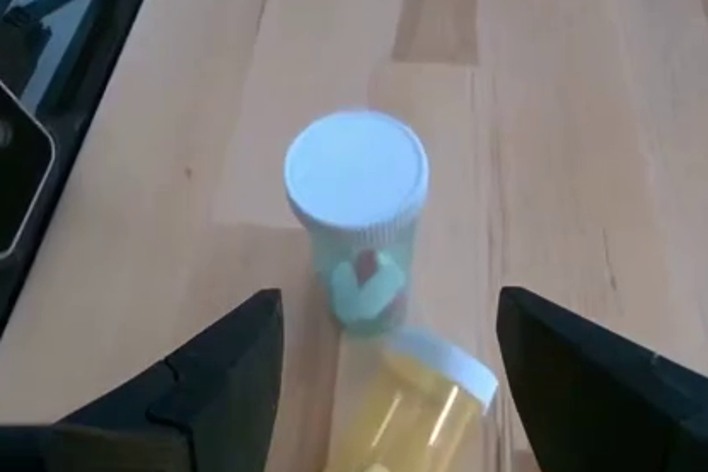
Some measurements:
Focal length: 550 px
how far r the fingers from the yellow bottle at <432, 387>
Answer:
1.0 inches from the fingertips.
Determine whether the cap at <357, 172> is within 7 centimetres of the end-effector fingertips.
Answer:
yep
